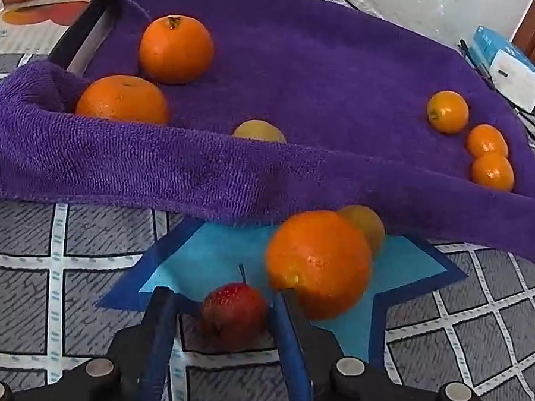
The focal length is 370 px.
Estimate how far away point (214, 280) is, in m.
0.135
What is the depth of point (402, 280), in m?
0.154
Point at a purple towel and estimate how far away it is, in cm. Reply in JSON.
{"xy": [345, 81], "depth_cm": 24.7}
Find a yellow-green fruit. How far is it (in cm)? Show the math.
Pixel: (266, 129)
Endpoints: (237, 127), (282, 133)
Apparent size = √((282 − 237)² + (133 − 127)²) = 45 px
Real size ≈ 2.0 cm
Distance = focal length × real size ÷ apparent size = 370 × 2.0 ÷ 45 = 16.4 cm
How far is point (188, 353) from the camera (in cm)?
11.5
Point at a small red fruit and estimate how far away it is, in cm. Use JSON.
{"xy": [236, 308], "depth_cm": 11.2}
